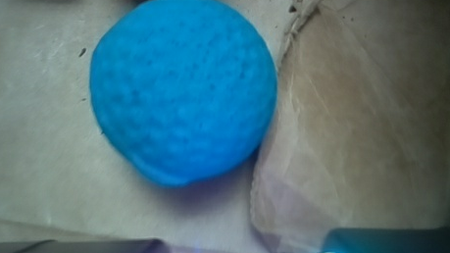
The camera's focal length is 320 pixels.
<question>Could you tell me the width of the blue ball at (183, 75)?</question>
<answer>0.036m</answer>
<question>Need depth of the blue ball at (183, 75) from the camera.</question>
<answer>0.056m</answer>
